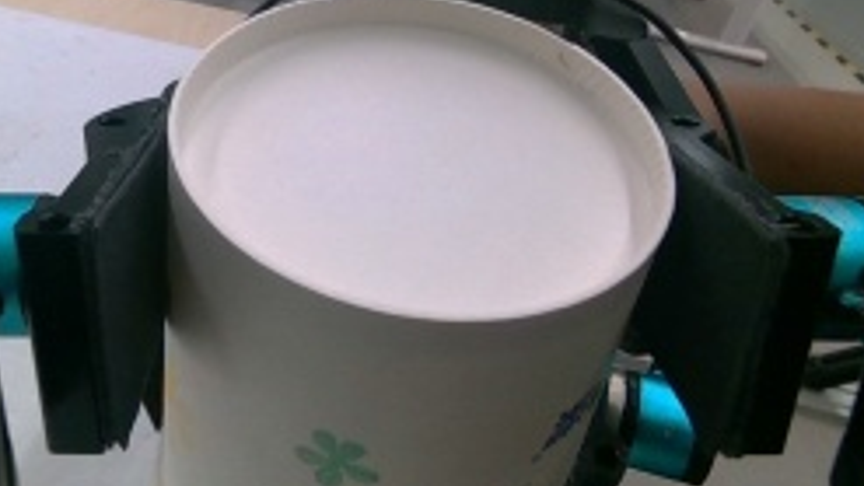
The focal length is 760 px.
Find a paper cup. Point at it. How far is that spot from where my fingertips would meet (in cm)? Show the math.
Where the fingertips would meet: at (386, 196), depth ≈ 11.4 cm
Paper cup: at (421, 173), depth ≈ 7.7 cm
Forward = object depth - fingertip depth = 7.7 - 11.4 = -3.7 cm
Right of the fingertips ≈ 0.0 cm
Down from the fingertips ≈ -0.5 cm
Straight-line distance = √(forward² + right² + down²) = √((-3.7)² + 0.0² + (-0.5)²) = 3.7 cm
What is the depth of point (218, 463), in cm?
7.9
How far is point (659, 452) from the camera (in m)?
0.114
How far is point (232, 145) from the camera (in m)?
0.078
